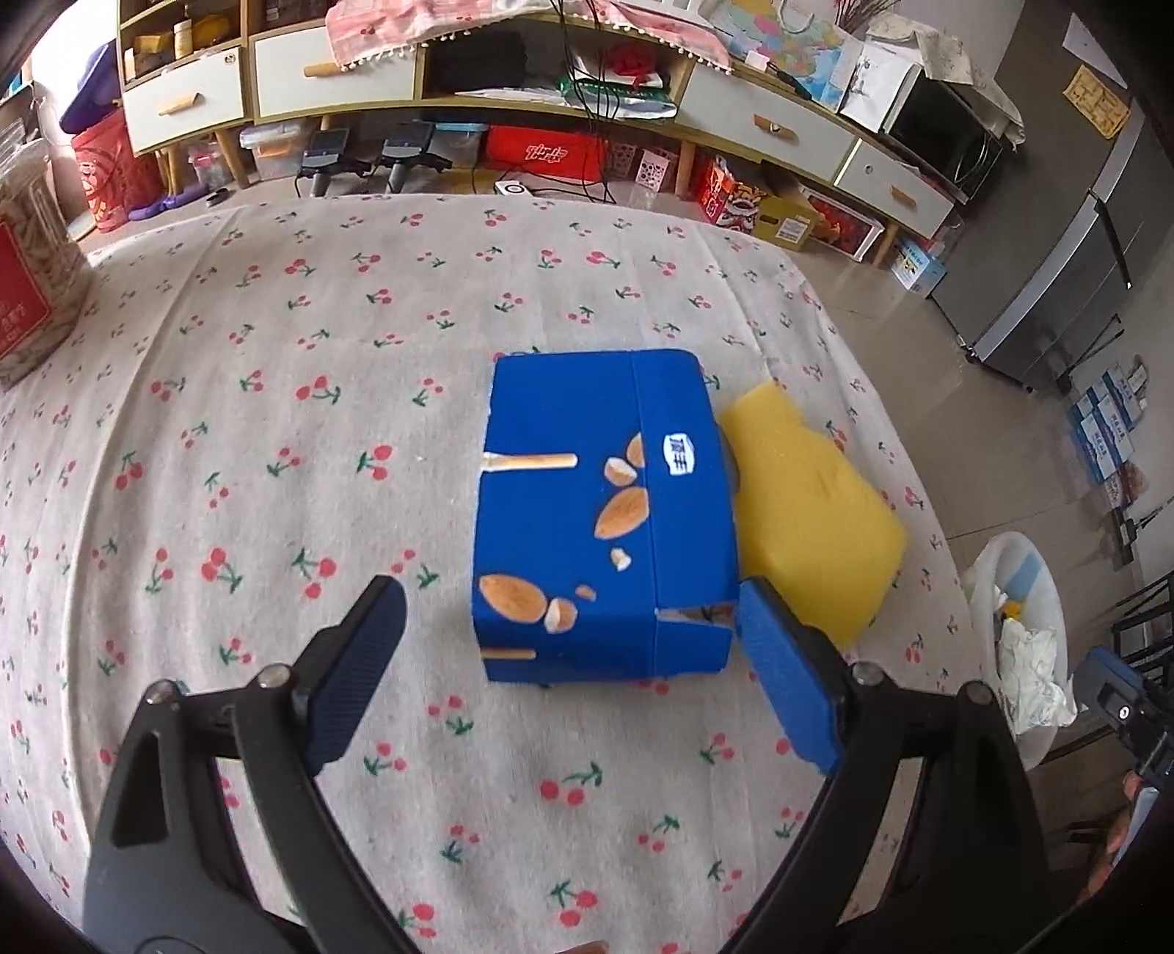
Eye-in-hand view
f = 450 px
Operator: Quick one: is the blue almond box seen at (605, 548) under 10 centimeters wide? (yes/no)
Robot: Yes
Operator: What's the depth of the yellow sponge seen at (817, 531) in this frame?
Robot: 12.6 centimeters
Operator: At what distance from the camera does the blue almond box seen at (605, 548) appear?
Robot: 11.5 centimeters
